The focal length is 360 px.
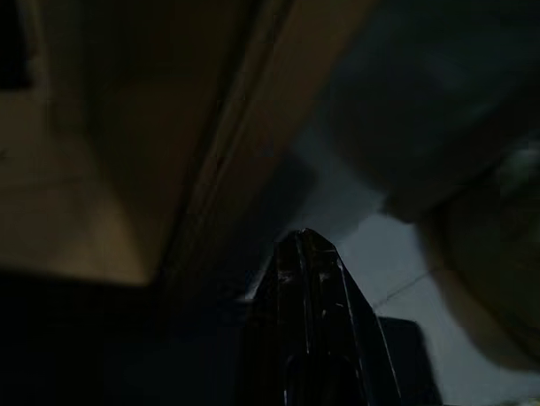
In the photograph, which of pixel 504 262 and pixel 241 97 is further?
pixel 504 262

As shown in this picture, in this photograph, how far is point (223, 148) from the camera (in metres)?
0.335

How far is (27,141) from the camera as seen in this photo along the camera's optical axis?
0.809m

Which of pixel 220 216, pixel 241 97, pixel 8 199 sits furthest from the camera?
pixel 8 199

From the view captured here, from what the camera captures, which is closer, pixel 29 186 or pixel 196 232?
pixel 196 232

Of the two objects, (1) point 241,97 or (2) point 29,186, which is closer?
(1) point 241,97

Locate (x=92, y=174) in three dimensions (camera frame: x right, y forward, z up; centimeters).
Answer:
(-41.1, 82.0, 6.7)

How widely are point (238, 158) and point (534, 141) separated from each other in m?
0.952

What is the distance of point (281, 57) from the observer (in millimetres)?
255

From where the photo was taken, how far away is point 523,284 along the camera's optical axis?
35.73 inches

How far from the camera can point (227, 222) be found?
0.426 metres

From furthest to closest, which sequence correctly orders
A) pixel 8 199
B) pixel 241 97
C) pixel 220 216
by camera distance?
1. pixel 8 199
2. pixel 220 216
3. pixel 241 97

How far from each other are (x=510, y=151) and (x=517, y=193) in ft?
0.400

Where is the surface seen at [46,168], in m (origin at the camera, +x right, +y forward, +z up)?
(-0.509, 0.803, 0.078)

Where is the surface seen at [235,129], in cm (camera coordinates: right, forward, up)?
(-3.0, 31.3, 6.5)

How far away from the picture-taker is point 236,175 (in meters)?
0.360

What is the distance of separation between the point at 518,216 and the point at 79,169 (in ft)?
3.599

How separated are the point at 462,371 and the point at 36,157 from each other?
117.1cm

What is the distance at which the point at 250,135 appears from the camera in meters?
0.314

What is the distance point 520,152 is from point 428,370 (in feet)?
2.058

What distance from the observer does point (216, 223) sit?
43.0cm

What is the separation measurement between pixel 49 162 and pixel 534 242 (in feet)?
3.873

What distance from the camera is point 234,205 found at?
15.68 inches
